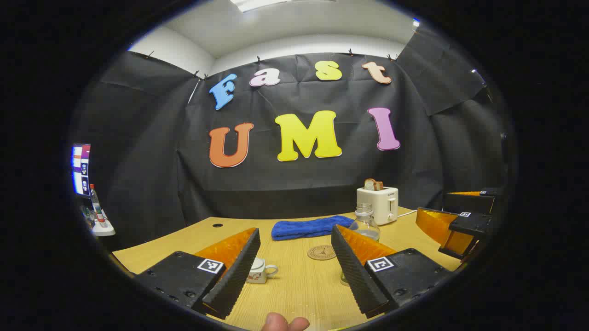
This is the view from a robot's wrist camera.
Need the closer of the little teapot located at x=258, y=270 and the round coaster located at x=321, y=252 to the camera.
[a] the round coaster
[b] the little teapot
b
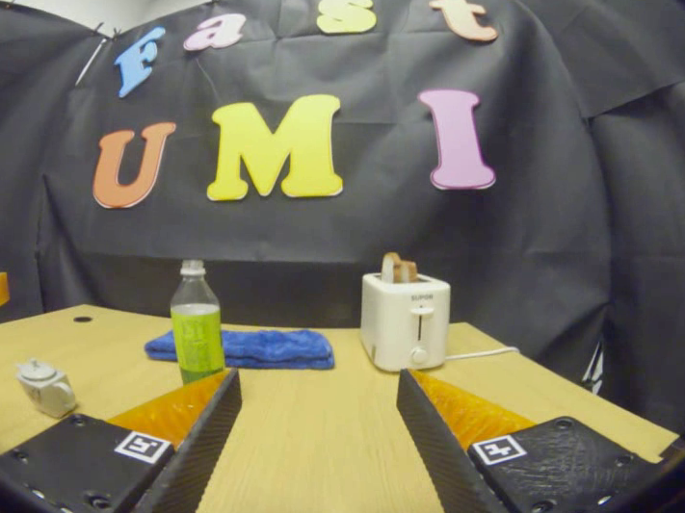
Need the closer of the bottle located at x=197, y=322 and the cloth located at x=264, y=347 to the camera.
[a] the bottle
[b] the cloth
a
